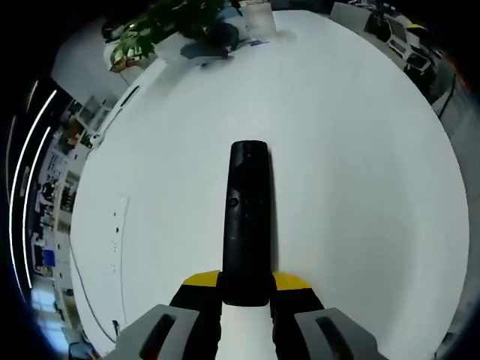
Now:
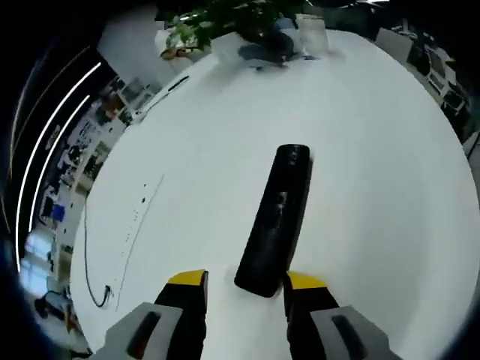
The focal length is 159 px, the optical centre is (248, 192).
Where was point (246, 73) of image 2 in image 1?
[193, 71]
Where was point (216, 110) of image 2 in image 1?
[166, 119]
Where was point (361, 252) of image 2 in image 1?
[338, 244]
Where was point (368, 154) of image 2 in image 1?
[330, 136]
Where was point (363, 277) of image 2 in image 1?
[344, 269]
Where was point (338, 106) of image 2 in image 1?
[291, 89]
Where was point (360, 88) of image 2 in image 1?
[314, 65]
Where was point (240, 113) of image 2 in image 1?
[189, 118]
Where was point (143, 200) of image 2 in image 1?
[117, 230]
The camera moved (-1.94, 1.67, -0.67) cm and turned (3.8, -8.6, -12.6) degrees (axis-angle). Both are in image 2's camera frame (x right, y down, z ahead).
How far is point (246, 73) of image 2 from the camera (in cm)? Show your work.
In image 1: (193, 71)
Lens distortion: too large to triangulate
Estimated depth: about 33.5 cm
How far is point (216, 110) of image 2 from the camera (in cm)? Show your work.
In image 1: (166, 119)
Lens distortion: too large to triangulate
Estimated depth: about 27.7 cm
